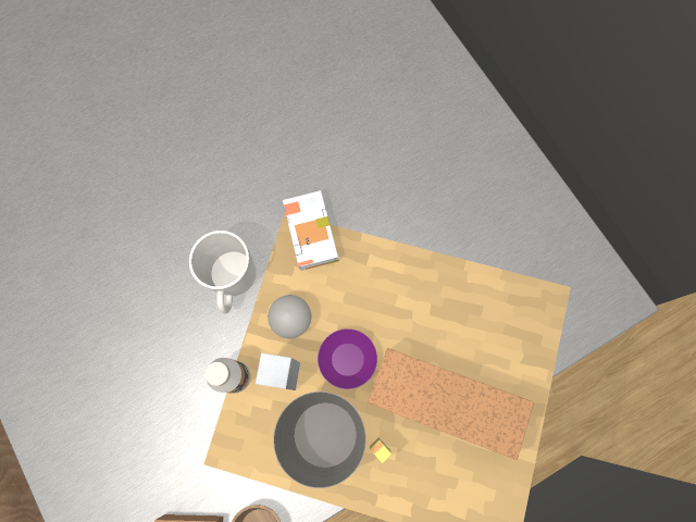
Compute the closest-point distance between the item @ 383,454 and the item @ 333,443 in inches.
0.4 inches
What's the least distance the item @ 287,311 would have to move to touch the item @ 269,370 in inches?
1.2 inches
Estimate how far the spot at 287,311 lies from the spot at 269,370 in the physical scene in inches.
3.7 inches
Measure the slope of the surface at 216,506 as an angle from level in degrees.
0°
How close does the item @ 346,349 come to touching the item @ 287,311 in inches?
1.1 inches
